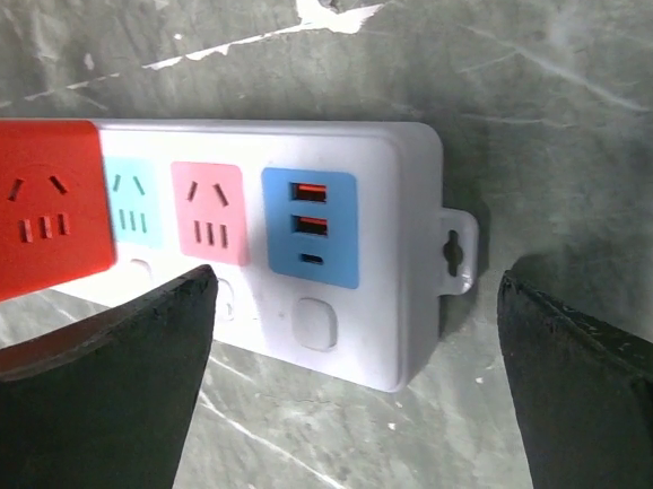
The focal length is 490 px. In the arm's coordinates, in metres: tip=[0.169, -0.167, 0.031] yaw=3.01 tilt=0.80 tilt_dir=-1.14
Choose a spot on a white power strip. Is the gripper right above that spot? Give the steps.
White power strip: at (395, 229)
Where the gripper would land: (357, 278)
Gap right in the picture: about 0.016 m
Gap up in the picture: about 0.018 m
Picture right, in the arm's axes = (cos(yaw), sin(yaw)) = (cos(3.01), sin(3.01)) = (-0.991, 0.131)
Picture up, in the arm's axes = (-sin(yaw), cos(yaw)) = (-0.131, -0.991)
Move = gap right * picture right + gap up * picture up = 0.016 * (-0.991, 0.131) + 0.018 * (-0.131, -0.991) = (-0.018, -0.016) m
Goal = tip + move = (0.169, -0.167) + (-0.018, -0.016) = (0.151, -0.183) m
Distance to move = sqrt((-0.018)^2 + (-0.016)^2) = 0.024 m
Lined up (within 0.02 m)? 0.024 >= 0.02, so no
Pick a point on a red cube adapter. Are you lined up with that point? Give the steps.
Red cube adapter: at (1, 212)
Where the gripper would land: (357, 278)
Gap right in the picture: about -0.107 m
Gap up in the picture: about 0.016 m
Picture right, in the arm's axes = (cos(yaw), sin(yaw)) = (cos(3.01), sin(3.01)) = (-0.991, 0.131)
Picture up, in the arm's axes = (-sin(yaw), cos(yaw)) = (-0.131, -0.991)
Move = gap right * picture right + gap up * picture up = -0.107 * (-0.991, 0.131) + 0.016 * (-0.131, -0.991) = (0.104, -0.030) m
Goal = tip + move = (0.169, -0.167) + (0.104, -0.030) = (0.273, -0.197) m
Distance to move = sqrt(0.104^2 + (-0.030)^2) = 0.108 m
Lined up (within 0.02 m)? 0.108 >= 0.02, so no
